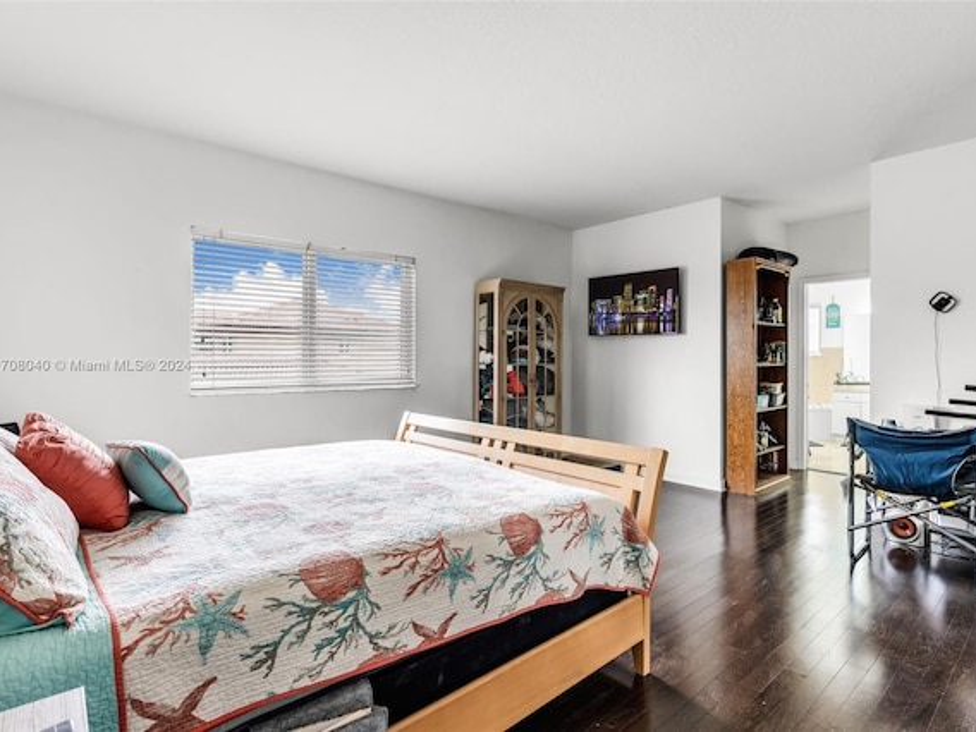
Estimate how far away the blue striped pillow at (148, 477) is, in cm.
170.9
